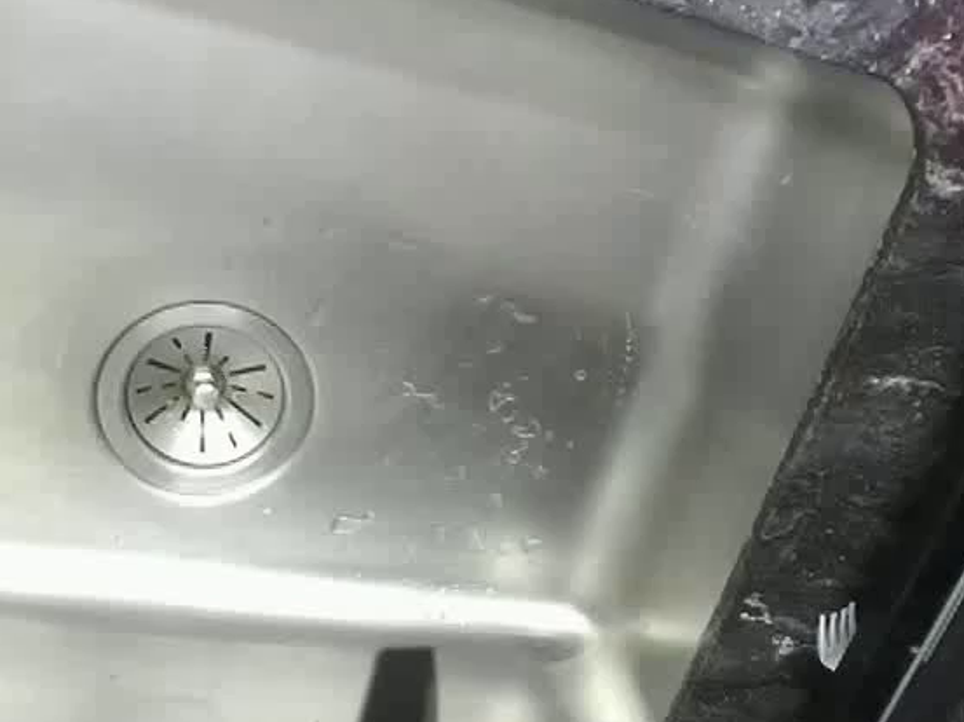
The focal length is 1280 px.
The range from the camera to the drain at (x=203, y=393) is 702 mm.
The breadth of the drain at (x=203, y=393) is about 115 mm.
